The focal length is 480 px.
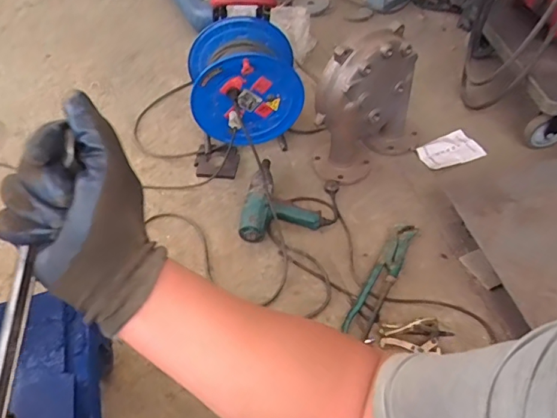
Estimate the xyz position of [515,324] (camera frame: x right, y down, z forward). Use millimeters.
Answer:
(536, 262, 1077)

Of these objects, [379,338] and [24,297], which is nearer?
[24,297]

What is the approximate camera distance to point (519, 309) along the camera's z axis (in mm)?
1033

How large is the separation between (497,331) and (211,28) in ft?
3.429

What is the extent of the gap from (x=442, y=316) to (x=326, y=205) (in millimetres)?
404

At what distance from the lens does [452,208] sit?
1264mm

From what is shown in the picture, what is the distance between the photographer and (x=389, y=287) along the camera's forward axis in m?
1.124

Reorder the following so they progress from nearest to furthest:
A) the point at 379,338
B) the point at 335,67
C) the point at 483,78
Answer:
the point at 379,338, the point at 335,67, the point at 483,78

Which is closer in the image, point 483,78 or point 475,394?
point 475,394

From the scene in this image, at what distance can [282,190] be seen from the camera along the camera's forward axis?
140.3 centimetres

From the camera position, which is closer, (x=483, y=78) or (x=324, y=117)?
(x=324, y=117)

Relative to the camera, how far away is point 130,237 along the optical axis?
0.338m

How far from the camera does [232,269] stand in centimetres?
116.7

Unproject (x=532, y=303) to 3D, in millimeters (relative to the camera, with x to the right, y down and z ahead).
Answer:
(542, 202, 1015)

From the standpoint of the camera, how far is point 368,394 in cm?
38.2

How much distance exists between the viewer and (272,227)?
1.204 metres

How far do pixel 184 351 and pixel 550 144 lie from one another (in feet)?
4.996

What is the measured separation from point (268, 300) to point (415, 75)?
793 millimetres

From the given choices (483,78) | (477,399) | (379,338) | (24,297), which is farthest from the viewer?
(483,78)

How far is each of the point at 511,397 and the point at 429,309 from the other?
84.3 cm

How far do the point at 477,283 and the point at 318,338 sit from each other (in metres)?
0.867

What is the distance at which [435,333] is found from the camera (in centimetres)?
102.0

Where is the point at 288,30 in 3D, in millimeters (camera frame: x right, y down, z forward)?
(37, -671, 1787)
